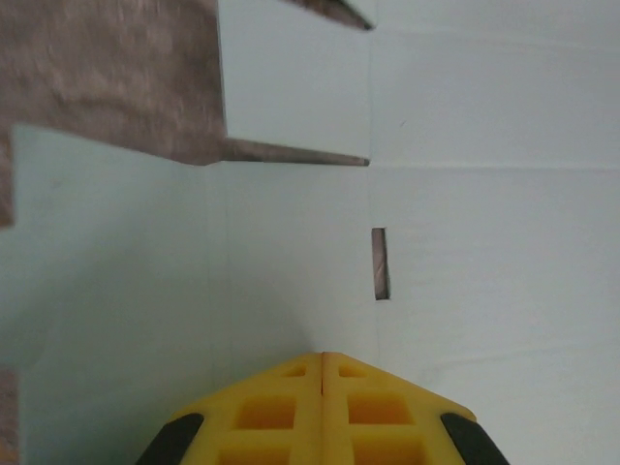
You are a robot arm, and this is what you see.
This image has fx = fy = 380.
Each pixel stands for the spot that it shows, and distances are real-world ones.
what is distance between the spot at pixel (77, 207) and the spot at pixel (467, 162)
approximately 109 mm
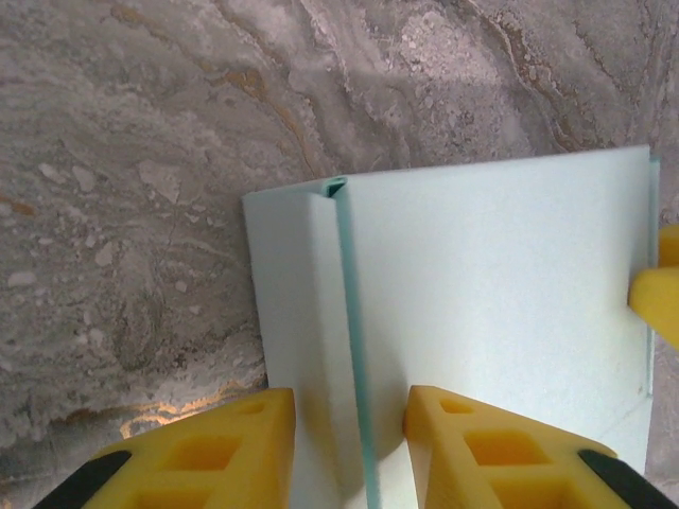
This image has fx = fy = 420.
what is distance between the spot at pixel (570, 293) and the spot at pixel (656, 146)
approximately 191 mm
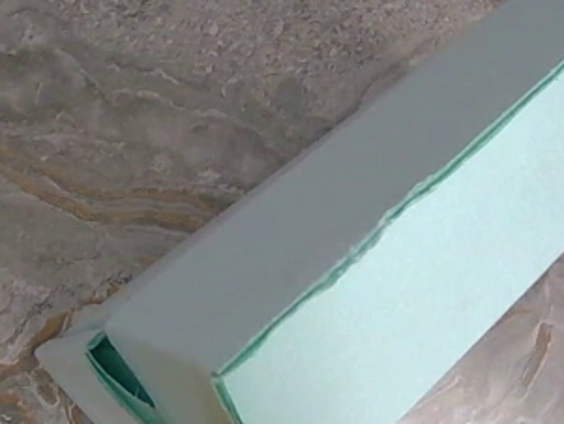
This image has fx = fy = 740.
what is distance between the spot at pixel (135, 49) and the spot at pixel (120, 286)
approximately 73 mm
